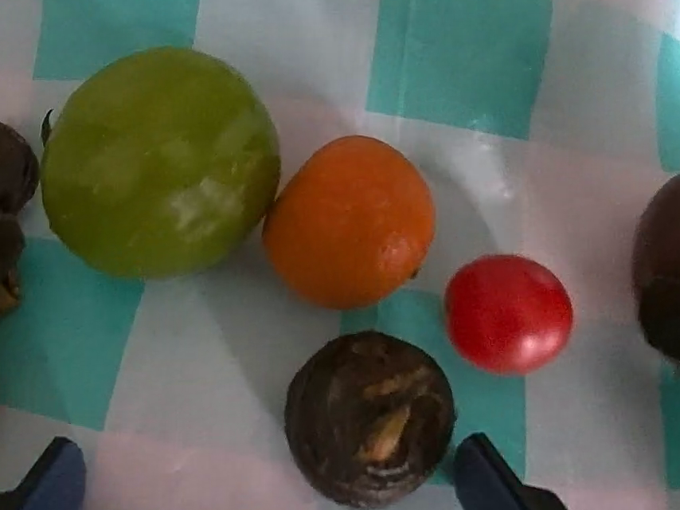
Drawing a vertical line through the orange fruit at column 347, row 233, how many of the big green tomato at column 162, row 154 and the orange fruit at column 347, row 233 lie strictly to its right in the picture: one or none?
Answer:
none
If fog creeps into the image from the top edge, which of the big green tomato at column 162, row 154 or the orange fruit at column 347, row 233 is swallowed first?
Answer:
the big green tomato
Printed on a clear overhead transparency and flipped over, which side of the orange fruit at column 347, row 233 would the big green tomato at column 162, row 154 show up on, right or left?
Answer:
right
